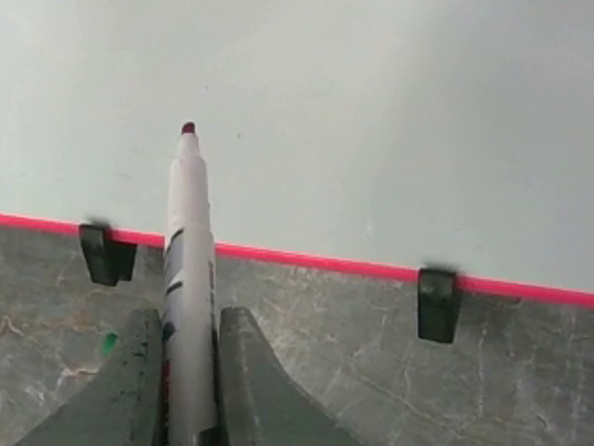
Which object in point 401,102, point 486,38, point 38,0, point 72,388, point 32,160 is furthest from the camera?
point 72,388

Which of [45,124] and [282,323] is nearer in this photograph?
[45,124]

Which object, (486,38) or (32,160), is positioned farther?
(32,160)

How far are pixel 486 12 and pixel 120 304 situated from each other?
233 mm

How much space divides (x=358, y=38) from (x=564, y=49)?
6.2cm

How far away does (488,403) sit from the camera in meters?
0.336

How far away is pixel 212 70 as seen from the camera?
28.9 centimetres

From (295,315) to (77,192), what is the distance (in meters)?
0.111

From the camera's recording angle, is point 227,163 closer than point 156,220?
Yes

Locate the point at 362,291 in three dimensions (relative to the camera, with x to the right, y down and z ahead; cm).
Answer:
(2.7, 3.0, 35.6)

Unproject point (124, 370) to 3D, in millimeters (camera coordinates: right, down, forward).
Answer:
(-24, 20, 108)

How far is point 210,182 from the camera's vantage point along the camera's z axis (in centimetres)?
31.5

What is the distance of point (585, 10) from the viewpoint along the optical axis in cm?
23.8

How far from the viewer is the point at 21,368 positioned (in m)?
0.419

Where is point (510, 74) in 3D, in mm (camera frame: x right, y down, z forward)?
(64, -45, 255)

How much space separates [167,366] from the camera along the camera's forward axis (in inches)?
4.68

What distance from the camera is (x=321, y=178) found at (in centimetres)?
29.8

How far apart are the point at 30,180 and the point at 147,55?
0.097 metres

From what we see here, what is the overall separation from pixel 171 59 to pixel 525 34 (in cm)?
12.1

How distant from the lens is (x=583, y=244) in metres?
0.275

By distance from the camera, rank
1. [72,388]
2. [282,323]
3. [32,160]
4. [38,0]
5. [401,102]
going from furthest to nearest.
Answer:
1. [72,388]
2. [282,323]
3. [32,160]
4. [38,0]
5. [401,102]

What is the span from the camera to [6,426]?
420mm

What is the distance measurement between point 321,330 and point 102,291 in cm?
11.7
